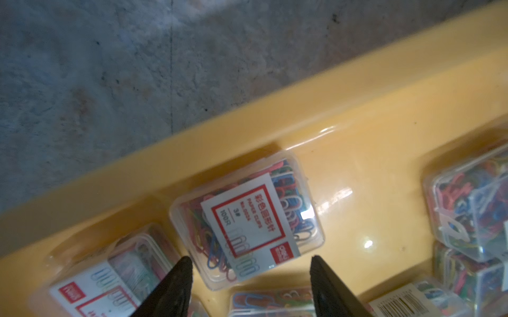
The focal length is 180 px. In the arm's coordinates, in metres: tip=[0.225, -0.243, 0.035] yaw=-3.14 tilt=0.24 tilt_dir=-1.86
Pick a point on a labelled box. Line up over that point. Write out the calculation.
Labelled box: pixel (247, 220)
Spot straight below the gripper: (250, 262)
Error right in the picture ≈ -0.002 m
Error up in the picture ≈ 0.024 m
Picture right, in the arm's axes = (cos(yaw), sin(yaw)) = (cos(-3.14), sin(-3.14)) = (-1.000, -0.002)
Picture up, in the arm's axes = (-sin(yaw), cos(yaw)) = (0.002, -1.000)
Move = error right * picture right + error up * picture up = -0.002 * (-1.000, -0.002) + 0.024 * (0.002, -1.000) = (0.002, -0.024) m
Target = tip + move = (0.225, -0.243) + (0.002, -0.024) = (0.227, -0.267) m
Distance to move = sqrt(0.002^2 + (-0.024)^2) = 0.024 m
Already lined up (within 0.02 m)? 0.024 >= 0.02, so no
